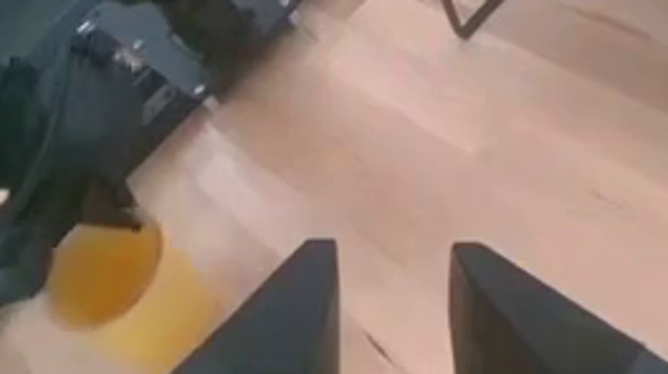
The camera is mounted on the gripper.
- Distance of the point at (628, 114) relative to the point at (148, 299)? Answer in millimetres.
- About 339 millimetres.
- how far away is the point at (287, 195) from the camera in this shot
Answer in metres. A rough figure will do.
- About 0.63 metres.
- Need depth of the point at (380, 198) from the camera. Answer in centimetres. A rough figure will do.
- About 60 centimetres.
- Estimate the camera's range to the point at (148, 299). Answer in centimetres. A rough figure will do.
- About 52 centimetres.
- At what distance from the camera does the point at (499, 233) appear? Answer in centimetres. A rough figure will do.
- About 55 centimetres.
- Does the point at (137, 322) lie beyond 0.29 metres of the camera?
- Yes.
